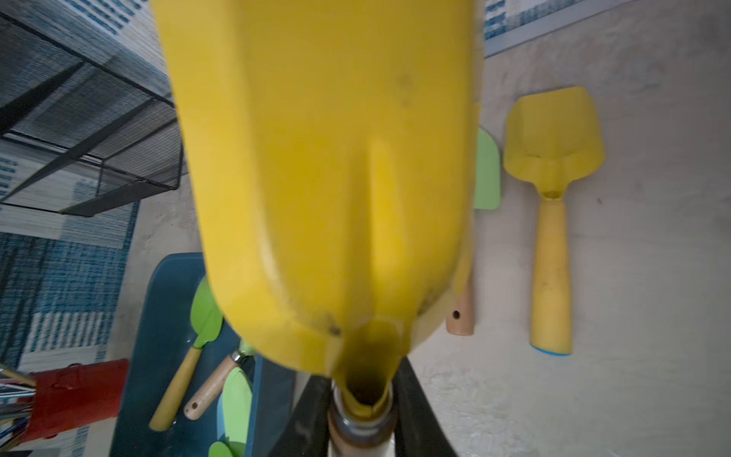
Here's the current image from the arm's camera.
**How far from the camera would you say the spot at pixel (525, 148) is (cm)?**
20.9

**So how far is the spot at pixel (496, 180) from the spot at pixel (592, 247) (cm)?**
8.5

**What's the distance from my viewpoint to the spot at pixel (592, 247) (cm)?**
19.6

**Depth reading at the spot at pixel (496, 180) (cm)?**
23.0

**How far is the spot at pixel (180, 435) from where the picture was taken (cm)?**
36.9

